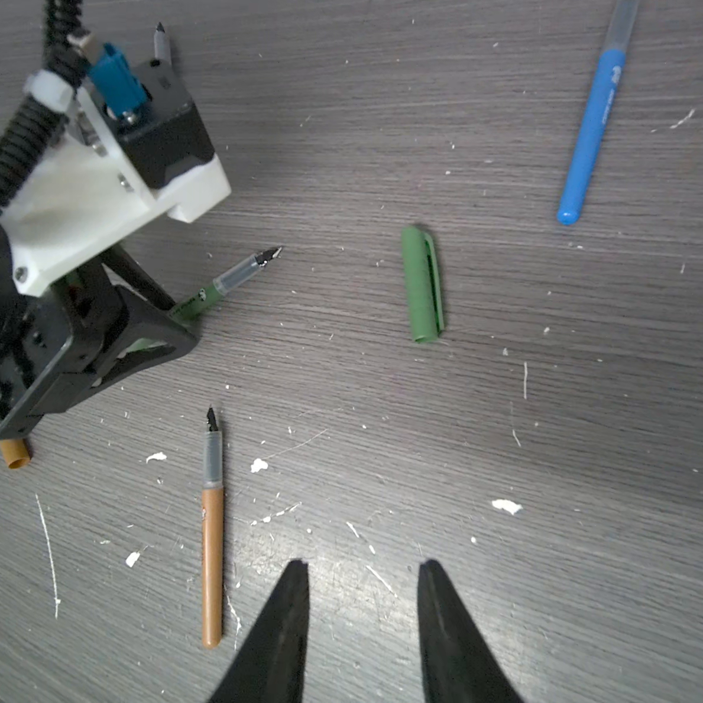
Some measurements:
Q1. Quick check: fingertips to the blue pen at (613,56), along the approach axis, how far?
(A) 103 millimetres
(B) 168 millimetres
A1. (B) 168 millimetres

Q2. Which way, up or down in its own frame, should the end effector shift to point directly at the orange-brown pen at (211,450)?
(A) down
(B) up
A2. (A) down

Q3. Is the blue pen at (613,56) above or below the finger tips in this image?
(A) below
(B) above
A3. (B) above

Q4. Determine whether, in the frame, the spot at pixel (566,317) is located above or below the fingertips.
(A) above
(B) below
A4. (A) above

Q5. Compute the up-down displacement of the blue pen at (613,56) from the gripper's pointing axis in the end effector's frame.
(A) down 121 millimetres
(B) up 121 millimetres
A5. (B) up 121 millimetres

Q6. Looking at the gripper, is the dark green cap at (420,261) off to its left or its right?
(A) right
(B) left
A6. (A) right

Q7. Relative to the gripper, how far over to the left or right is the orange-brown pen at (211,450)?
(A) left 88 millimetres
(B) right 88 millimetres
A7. (A) left 88 millimetres

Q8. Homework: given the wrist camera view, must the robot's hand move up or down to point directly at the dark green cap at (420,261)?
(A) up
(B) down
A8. (A) up

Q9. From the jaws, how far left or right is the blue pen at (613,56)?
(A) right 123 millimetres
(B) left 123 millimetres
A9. (A) right 123 millimetres

